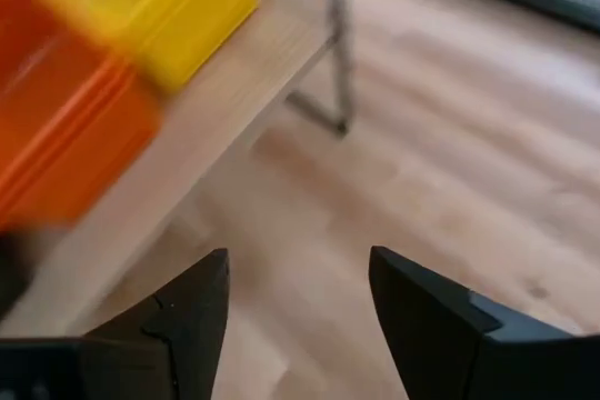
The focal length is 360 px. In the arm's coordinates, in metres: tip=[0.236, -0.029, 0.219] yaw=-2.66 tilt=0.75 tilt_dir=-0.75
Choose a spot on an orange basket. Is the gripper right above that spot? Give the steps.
Orange basket: pixel (8, 123)
Where the gripper would land: (356, 306)
Error right in the image ≈ -0.234 m
Error up in the image ≈ 0.126 m
Image right, in the arm's axes = (cos(yaw), sin(yaw)) = (cos(-2.66), sin(-2.66)) = (-0.886, -0.463)
Image up, in the arm's axes = (-sin(yaw), cos(yaw)) = (0.463, -0.886)
Move = error right × image right + error up × image up = -0.234 × (-0.886, -0.463) + 0.126 × (0.463, -0.886) = (0.266, -0.003) m
Goal = tip + move = (0.236, -0.029) + (0.266, -0.003) = (0.502, -0.032) m
Distance to move = √(0.266² + (-0.003)²) = 0.266 m
Lined up (within 0.02 m)? 0.266 ≥ 0.02, so no
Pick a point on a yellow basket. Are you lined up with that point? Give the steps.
Yellow basket: pixel (163, 35)
Where the gripper would land: (356, 306)
Error right in the image ≈ -0.081 m
Error up in the image ≈ 0.137 m
Image right, in the arm's axes = (cos(yaw), sin(yaw)) = (cos(-2.66), sin(-2.66)) = (-0.886, -0.463)
Image up, in the arm's axes = (-sin(yaw), cos(yaw)) = (0.463, -0.886)
Move = error right × image right + error up × image up = -0.081 × (-0.886, -0.463) + 0.137 × (0.463, -0.886) = (0.135, -0.084) m
Goal = tip + move = (0.236, -0.029) + (0.135, -0.084) = (0.371, -0.113) m
Distance to move = √(0.135² + (-0.084)²) = 0.159 m
Lined up (within 0.02 m)? 0.159 ≥ 0.02, so no
